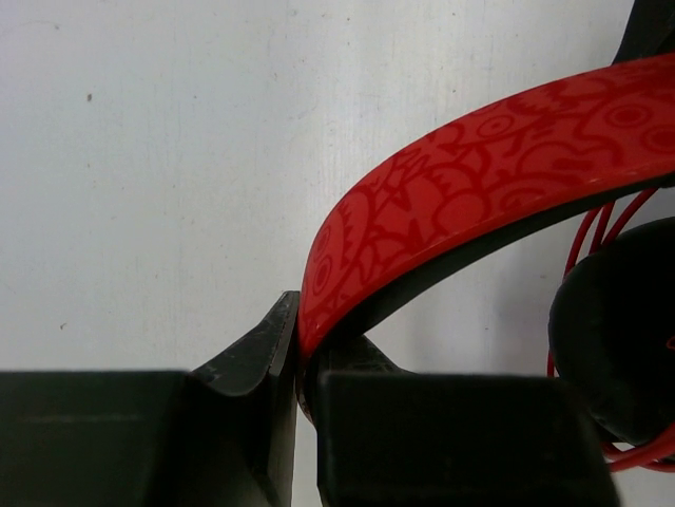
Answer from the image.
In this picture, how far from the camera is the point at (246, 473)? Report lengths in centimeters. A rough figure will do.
6

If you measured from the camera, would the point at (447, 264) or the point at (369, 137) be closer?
point at (447, 264)

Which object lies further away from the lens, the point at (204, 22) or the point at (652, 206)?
point at (204, 22)

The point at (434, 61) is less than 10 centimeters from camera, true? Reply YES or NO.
NO

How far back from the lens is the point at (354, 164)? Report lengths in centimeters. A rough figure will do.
26

